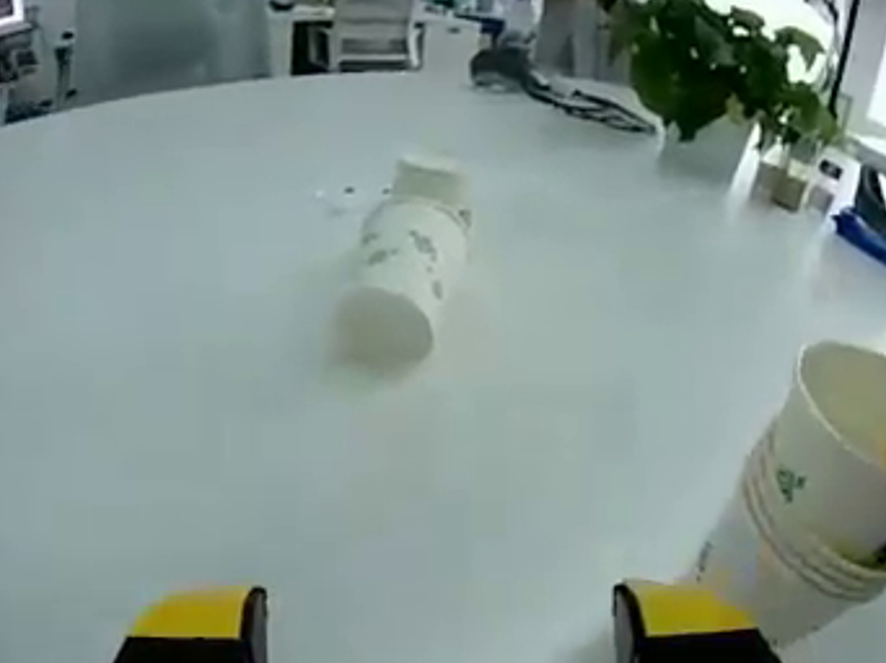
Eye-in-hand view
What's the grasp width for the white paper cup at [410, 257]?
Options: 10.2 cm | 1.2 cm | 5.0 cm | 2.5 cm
5.0 cm

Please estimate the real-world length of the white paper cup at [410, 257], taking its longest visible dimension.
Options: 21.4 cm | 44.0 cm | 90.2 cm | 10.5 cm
10.5 cm

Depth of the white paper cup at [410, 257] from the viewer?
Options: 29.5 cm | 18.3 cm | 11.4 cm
29.5 cm

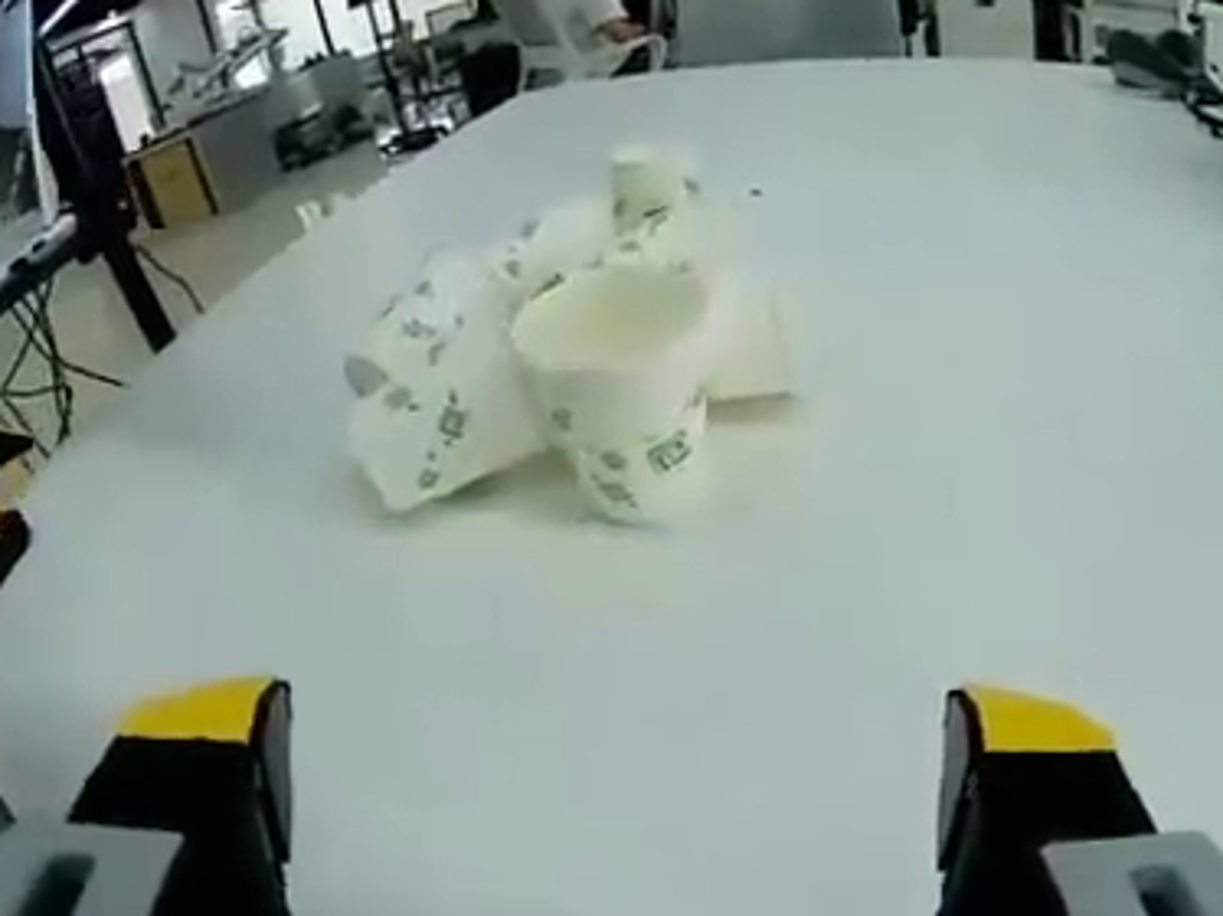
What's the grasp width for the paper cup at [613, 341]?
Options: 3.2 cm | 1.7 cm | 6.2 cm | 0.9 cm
6.2 cm

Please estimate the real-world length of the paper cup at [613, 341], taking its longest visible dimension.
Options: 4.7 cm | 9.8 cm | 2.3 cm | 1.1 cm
9.8 cm

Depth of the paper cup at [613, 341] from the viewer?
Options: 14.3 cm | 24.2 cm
24.2 cm

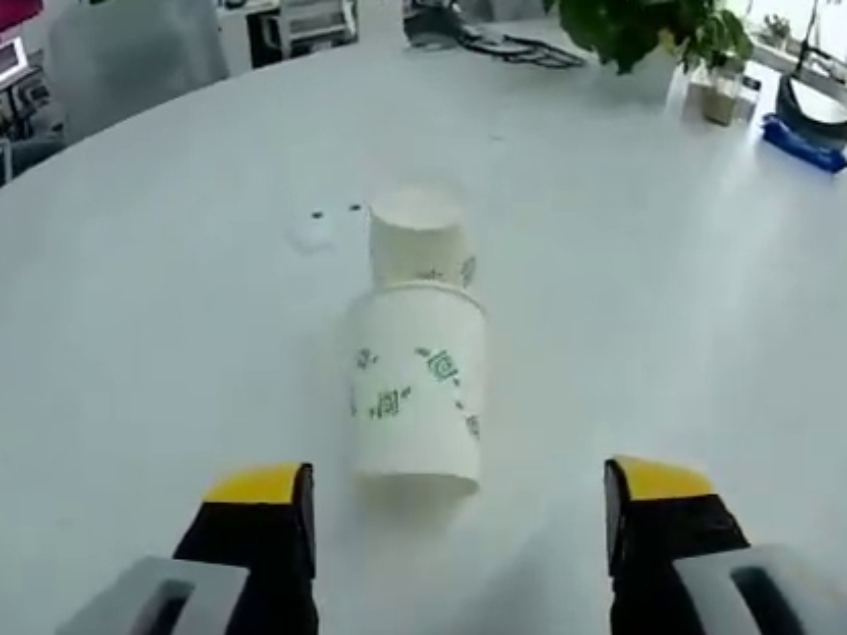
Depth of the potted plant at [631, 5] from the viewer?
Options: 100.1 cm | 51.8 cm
51.8 cm

